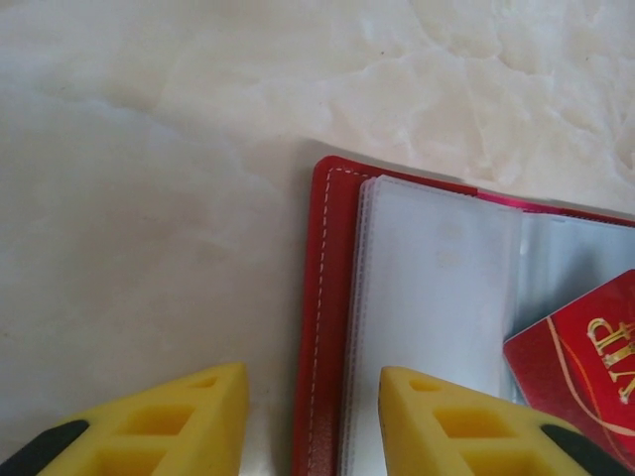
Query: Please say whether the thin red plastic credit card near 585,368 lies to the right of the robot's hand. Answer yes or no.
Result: Yes.
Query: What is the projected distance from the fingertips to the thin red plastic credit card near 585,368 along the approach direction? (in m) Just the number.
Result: 0.025
